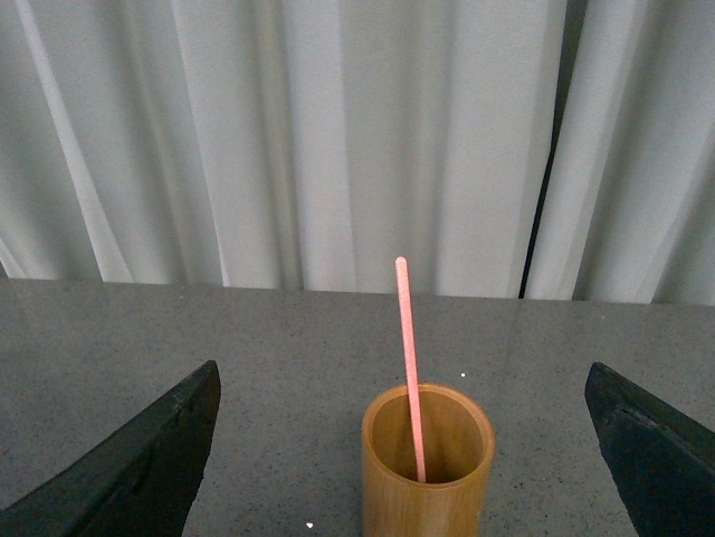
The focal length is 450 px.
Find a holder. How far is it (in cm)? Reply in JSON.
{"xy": [428, 492], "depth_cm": 24.4}
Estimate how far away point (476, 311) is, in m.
0.616
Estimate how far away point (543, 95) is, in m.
0.502
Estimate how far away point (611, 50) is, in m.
0.469
